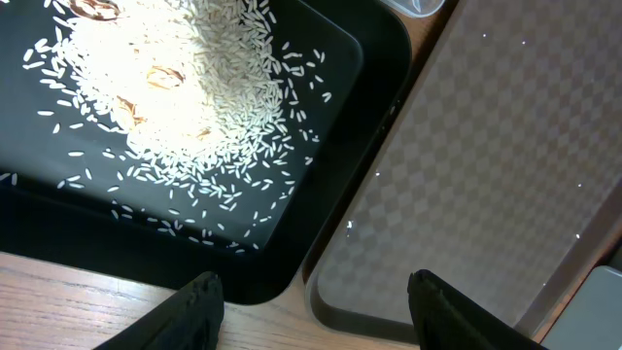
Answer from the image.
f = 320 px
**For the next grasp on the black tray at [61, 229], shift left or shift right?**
Confirmed: left.

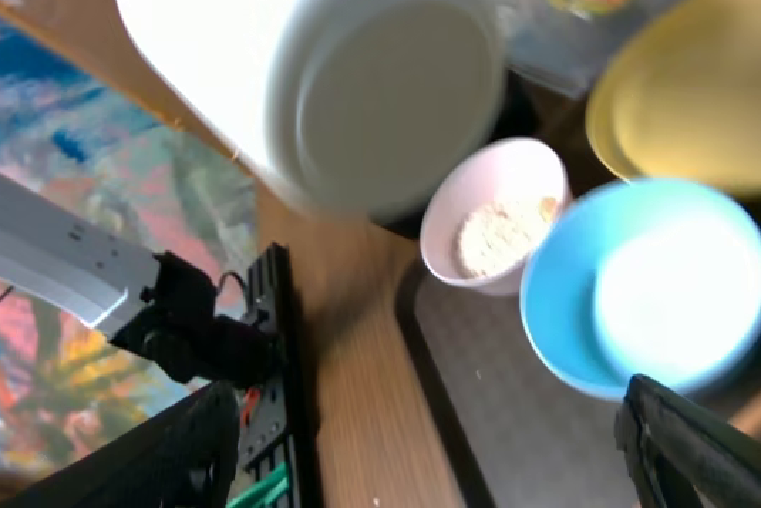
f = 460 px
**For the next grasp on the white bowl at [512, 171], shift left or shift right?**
Confirmed: right.

